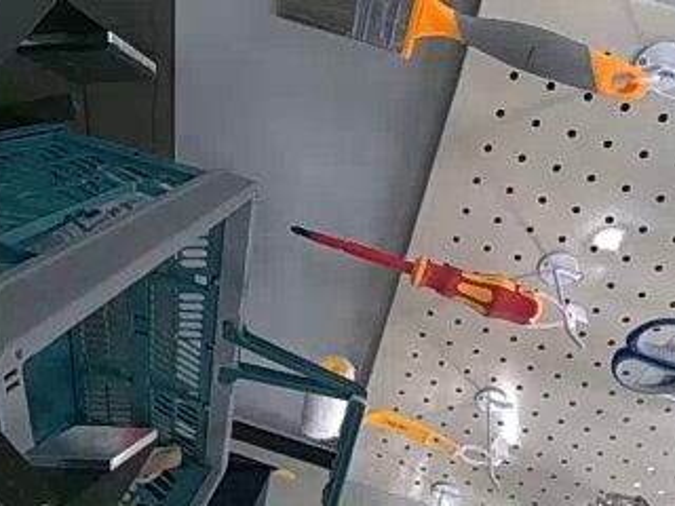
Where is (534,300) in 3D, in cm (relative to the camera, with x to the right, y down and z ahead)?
(14.8, 3.6, 33.0)

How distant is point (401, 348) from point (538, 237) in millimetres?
187

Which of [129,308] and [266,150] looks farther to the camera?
[266,150]

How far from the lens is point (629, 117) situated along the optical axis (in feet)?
1.062

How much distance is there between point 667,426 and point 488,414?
0.182 m

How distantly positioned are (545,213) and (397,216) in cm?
13.5

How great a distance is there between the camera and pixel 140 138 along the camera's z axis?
0.446m

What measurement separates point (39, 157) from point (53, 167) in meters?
0.018

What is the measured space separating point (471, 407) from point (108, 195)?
0.415 metres

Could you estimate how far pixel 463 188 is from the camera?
15.23 inches

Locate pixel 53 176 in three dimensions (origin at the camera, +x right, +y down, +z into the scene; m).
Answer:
(-0.159, -0.043, 0.274)

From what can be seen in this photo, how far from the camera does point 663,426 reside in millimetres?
438

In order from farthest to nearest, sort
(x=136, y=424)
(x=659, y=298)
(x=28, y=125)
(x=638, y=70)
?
1. (x=136, y=424)
2. (x=659, y=298)
3. (x=28, y=125)
4. (x=638, y=70)

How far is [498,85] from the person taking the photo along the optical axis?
1.120 ft

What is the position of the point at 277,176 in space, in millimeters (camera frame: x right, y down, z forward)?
(-58, -76, 461)

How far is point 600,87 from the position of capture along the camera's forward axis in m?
0.250

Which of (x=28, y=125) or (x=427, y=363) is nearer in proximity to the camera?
(x=28, y=125)

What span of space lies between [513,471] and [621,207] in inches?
13.62

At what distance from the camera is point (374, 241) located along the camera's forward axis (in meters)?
0.462

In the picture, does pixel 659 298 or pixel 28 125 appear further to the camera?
pixel 659 298

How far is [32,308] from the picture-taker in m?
0.163

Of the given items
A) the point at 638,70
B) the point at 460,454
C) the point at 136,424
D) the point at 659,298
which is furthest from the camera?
the point at 460,454

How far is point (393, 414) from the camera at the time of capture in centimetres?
44.4
